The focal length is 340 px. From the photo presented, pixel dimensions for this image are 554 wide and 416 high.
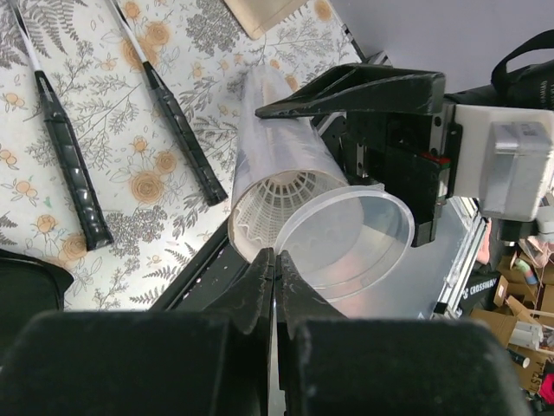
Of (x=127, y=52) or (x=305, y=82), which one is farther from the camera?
(x=305, y=82)

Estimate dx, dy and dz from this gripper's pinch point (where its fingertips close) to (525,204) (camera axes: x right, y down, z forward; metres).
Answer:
(0.121, -0.023, 0.011)

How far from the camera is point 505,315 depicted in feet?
8.155

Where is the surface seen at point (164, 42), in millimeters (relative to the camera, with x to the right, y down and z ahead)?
(-153, -227, 451)

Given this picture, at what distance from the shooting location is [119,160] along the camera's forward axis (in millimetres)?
412

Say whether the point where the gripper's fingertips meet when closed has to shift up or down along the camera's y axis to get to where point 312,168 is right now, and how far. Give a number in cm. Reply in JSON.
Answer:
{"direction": "up", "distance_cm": 4.0}

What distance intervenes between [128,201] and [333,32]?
491 mm

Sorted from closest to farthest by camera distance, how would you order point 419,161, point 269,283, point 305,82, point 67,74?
point 269,283 < point 419,161 < point 67,74 < point 305,82

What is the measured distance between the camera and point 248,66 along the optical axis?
52.4cm

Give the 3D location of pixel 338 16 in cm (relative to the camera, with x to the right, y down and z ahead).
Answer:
(11.9, -38.2, 65.5)

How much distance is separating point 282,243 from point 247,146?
9.5 cm

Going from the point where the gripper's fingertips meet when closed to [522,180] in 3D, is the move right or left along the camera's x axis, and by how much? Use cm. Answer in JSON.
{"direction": "right", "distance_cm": 11.7}

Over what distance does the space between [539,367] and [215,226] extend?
8.183ft

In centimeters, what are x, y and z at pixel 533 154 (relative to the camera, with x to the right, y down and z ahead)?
(11.5, -2.5, 15.1)

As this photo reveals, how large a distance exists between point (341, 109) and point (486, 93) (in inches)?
4.82

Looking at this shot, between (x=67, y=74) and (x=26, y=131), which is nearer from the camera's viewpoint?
(x=26, y=131)

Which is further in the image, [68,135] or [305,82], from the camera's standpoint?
[305,82]

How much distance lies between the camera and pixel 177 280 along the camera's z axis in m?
0.447

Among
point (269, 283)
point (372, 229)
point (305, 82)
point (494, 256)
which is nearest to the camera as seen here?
point (269, 283)

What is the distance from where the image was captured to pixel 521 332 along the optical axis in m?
2.170

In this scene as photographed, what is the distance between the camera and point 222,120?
1.625 feet

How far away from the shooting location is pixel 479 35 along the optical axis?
59.9 cm

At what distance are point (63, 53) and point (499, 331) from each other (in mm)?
2730

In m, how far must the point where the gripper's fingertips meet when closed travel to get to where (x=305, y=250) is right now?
0.022

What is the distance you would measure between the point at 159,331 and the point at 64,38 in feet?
1.546

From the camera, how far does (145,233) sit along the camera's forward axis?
0.426m

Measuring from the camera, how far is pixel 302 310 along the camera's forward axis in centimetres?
8.0
